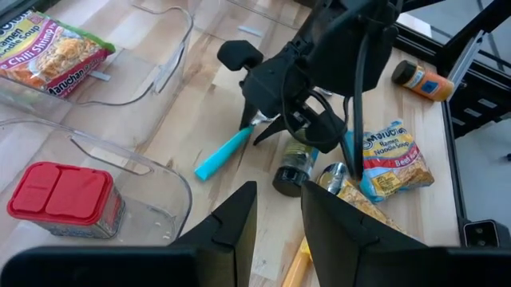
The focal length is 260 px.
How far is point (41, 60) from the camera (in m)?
0.299
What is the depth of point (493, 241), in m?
0.354
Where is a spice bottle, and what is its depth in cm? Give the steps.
Pixel: (423, 80)
Endpoints: (395, 69), (450, 94)
Apparent size = sqrt((450 - 395)**2 + (94 - 69)**2) = 60 px
True size ~ 12.3 cm
Depth = focal length * true size / apparent size = 260 * 12.3 / 60 = 53.3 cm
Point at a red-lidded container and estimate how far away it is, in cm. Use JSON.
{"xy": [66, 198], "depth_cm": 20.7}
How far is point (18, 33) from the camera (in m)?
0.315
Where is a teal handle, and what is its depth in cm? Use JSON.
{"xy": [217, 159], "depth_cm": 33.9}
